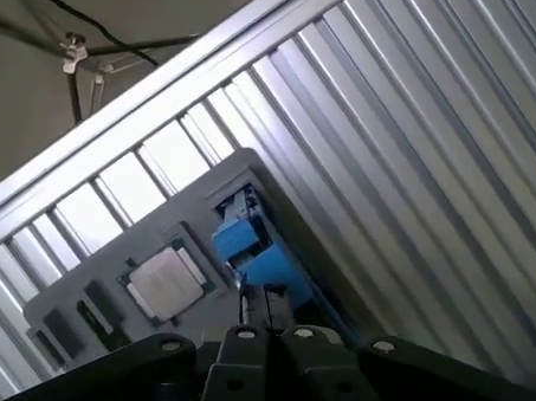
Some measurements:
Is the square chip's width under 2 cm? Return JSON.
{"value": false}
